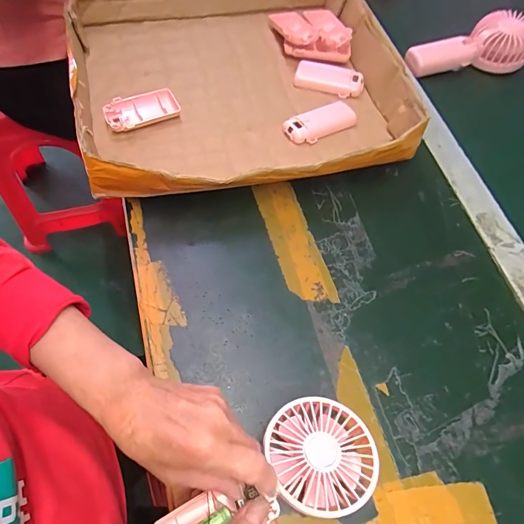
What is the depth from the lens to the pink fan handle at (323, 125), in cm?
48.1
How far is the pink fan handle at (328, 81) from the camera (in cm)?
52.5
